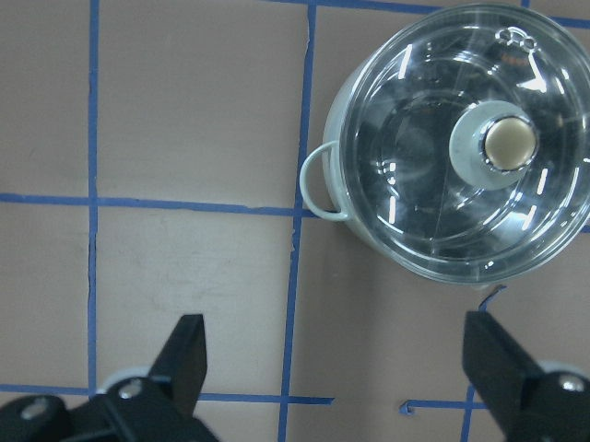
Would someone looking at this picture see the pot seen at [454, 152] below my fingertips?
no
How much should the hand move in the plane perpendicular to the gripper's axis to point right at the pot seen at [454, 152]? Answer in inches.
4.1 in right / 2.1 in up
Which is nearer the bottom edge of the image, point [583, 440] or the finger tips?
point [583, 440]
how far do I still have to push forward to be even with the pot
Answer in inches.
8.0 in
